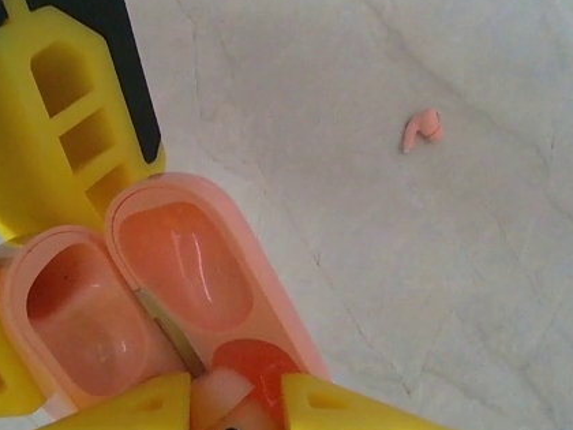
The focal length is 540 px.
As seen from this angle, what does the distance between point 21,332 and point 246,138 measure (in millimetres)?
261

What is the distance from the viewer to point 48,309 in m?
0.084

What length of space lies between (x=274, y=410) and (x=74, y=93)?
0.205 ft

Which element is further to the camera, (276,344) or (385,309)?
(385,309)

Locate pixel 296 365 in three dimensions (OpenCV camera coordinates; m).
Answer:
(0.001, 0.025, 0.090)

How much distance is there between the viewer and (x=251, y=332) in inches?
3.49

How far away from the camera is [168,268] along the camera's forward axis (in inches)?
3.49

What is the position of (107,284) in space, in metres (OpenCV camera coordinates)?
(-0.031, 0.012, 0.089)

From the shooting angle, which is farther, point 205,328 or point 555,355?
point 555,355

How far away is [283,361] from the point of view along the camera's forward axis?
0.090 meters

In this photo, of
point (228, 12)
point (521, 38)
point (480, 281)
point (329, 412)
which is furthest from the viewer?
point (521, 38)

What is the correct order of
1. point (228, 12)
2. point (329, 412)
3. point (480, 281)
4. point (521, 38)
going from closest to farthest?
point (329, 412)
point (228, 12)
point (480, 281)
point (521, 38)

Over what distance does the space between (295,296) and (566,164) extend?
218 millimetres

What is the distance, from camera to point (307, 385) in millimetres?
85

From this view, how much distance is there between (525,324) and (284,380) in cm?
32.4

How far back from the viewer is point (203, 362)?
0.094 meters

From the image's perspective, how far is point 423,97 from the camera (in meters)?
0.368

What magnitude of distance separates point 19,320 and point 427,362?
0.306 m

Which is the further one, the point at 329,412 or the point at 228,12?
the point at 228,12

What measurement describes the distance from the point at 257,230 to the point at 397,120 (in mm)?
120

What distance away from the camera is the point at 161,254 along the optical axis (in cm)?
8.8

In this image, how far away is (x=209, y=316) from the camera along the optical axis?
0.090 metres

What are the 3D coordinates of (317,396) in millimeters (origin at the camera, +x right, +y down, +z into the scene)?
(4, 27, 83)
